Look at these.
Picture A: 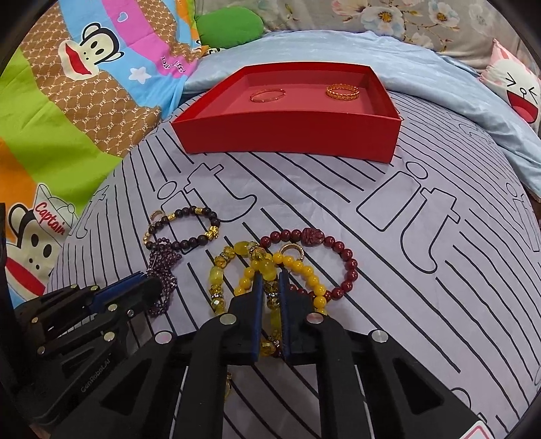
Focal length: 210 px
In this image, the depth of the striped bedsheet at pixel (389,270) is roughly 12 cm.
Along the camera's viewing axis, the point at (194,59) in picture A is 45 cm out.
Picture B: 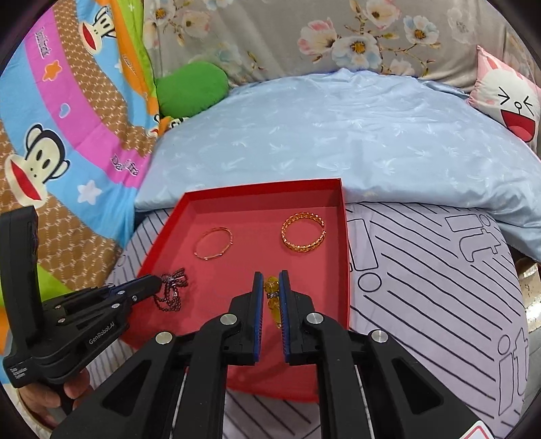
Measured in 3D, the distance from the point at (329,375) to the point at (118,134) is 66 cm.
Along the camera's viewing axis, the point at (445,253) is 19 cm out.
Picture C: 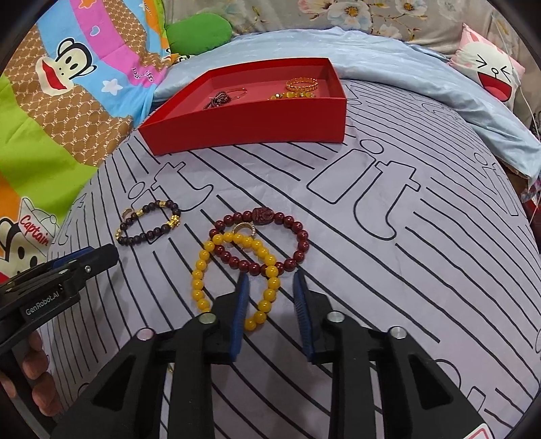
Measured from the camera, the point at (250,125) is 19 cm away.
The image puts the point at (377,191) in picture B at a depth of 25 cm.
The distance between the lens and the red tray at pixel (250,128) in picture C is 19 cm.
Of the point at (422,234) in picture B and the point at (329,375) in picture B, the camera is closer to the point at (329,375) in picture B.
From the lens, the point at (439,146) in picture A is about 18 cm away.
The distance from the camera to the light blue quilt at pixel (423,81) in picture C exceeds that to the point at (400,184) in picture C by 10 cm.
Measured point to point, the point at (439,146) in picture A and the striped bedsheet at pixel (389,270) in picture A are 19 cm apart.
